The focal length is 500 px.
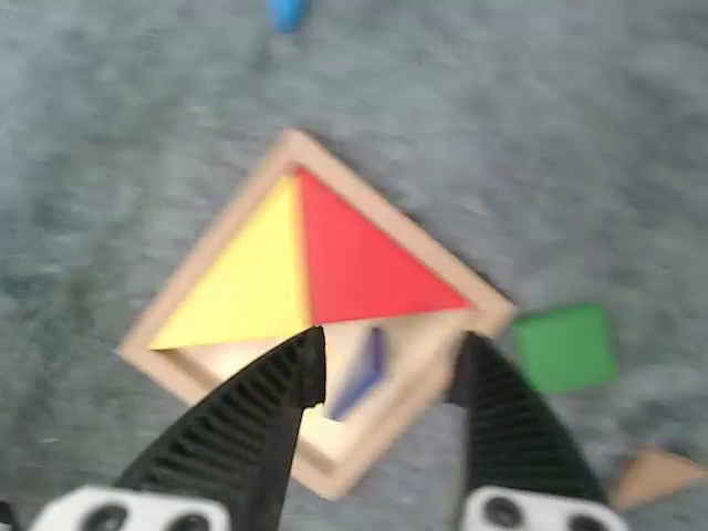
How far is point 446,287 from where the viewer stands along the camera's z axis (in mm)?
208

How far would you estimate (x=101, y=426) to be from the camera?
0.766ft

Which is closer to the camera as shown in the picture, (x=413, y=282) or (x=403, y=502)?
(x=413, y=282)

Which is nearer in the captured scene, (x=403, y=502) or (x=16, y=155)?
(x=16, y=155)

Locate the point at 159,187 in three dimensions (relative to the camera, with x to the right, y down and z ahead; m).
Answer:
(-0.086, -0.033, 0.210)

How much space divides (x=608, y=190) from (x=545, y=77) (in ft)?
0.175

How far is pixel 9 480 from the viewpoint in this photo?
0.239 m

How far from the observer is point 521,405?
3.94 inches

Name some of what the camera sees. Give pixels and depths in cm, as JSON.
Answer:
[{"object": "yellow triangle", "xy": [250, 288], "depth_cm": 20.7}]

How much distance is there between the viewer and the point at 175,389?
0.721 ft

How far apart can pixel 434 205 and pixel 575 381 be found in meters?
0.099

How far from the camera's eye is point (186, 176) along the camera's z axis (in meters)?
0.209

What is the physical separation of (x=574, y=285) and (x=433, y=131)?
0.298ft

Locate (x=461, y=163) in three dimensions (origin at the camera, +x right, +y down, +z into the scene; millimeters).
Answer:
(40, -43, 207)

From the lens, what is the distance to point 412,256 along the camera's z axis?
206 mm

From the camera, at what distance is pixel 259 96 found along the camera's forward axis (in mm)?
202

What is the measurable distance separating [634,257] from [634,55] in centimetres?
8.1
